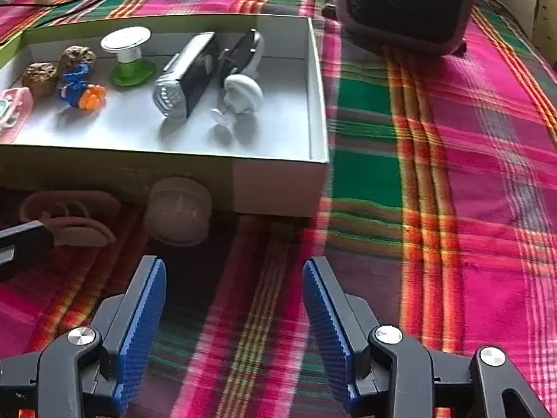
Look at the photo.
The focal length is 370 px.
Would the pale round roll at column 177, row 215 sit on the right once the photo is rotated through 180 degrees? yes
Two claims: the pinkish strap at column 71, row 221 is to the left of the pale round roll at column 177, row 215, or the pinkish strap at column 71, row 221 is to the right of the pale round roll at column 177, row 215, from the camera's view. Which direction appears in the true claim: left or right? left
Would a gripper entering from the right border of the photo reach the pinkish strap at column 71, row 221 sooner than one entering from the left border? no
